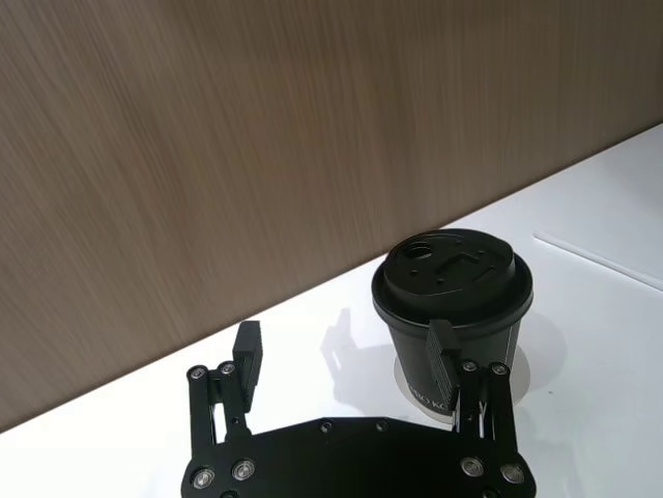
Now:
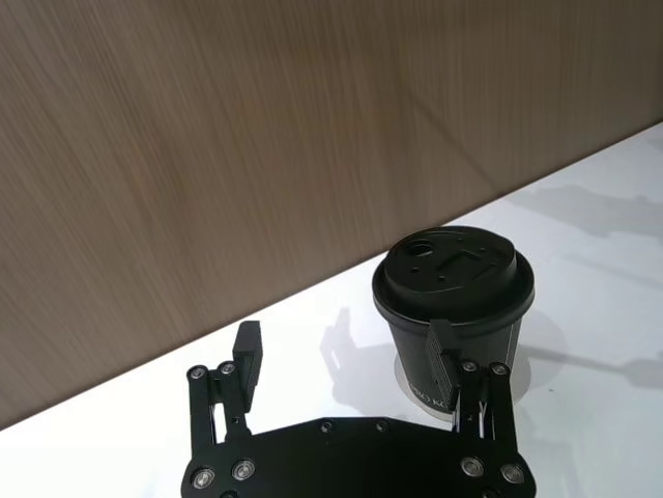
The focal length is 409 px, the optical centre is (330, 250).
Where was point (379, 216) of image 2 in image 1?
[379, 217]
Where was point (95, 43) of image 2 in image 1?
[97, 46]
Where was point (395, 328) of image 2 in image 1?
[394, 330]
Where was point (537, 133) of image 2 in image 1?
[536, 135]
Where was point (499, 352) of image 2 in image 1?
[499, 352]
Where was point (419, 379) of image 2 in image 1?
[419, 380]
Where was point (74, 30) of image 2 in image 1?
[76, 34]
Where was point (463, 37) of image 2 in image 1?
[463, 40]
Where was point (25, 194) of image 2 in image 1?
[27, 196]
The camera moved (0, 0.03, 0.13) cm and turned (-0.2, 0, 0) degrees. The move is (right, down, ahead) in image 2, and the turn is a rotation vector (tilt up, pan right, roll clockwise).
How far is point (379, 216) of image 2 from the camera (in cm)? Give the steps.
Same point in image 1: (379, 217)
Lens distortion: small
With the camera's turn undone = (379, 217) rotated by (0.2, 0, 0) degrees = (379, 216)
Shift in x = 379 - 379 = 0 px, too small to triangulate
Depth by eye ≈ 43.3 cm
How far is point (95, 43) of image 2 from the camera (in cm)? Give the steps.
Same point in image 1: (97, 46)
Lens distortion: small
With the camera's turn undone = (97, 46) rotated by (0.2, 0, 0) degrees = (97, 44)
Shift in x = 97 - 95 = 2 px, too small to triangulate
Depth by eye ≈ 27.2 cm
